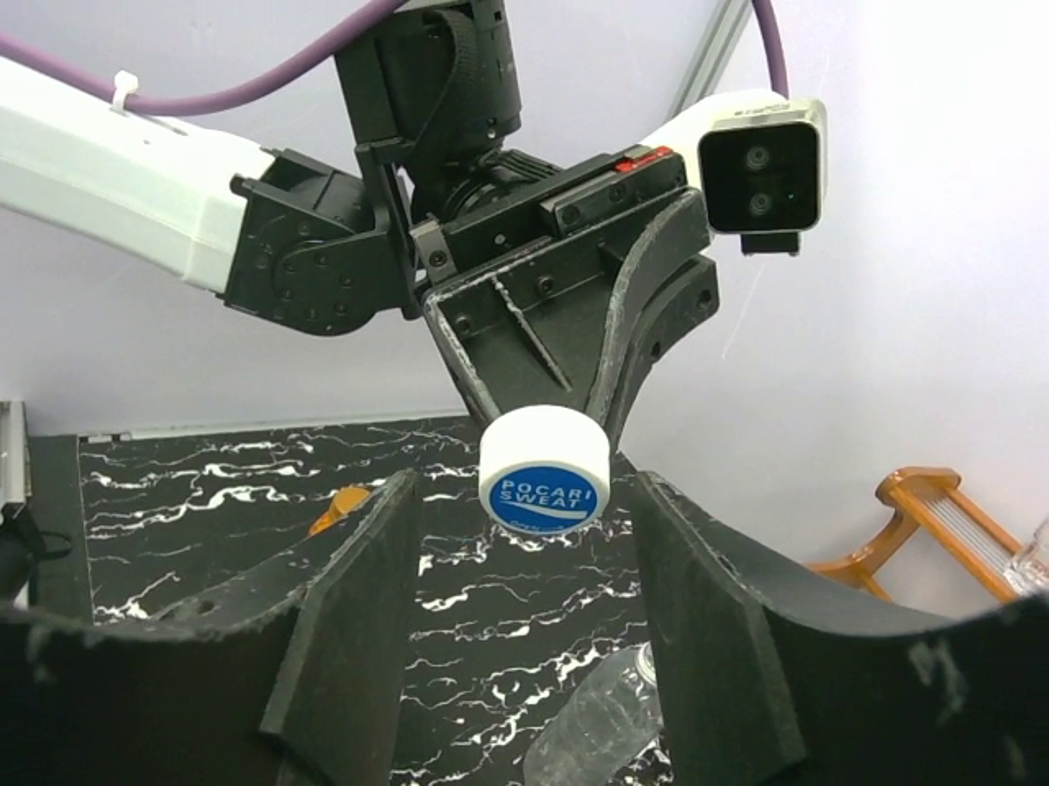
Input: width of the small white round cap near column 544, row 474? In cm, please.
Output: around 2.9 centimeters
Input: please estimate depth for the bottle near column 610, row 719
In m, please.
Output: around 0.459 meters
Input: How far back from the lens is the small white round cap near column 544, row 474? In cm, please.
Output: around 13.8 centimeters
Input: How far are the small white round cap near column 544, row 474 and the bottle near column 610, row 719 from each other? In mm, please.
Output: around 390 millimeters
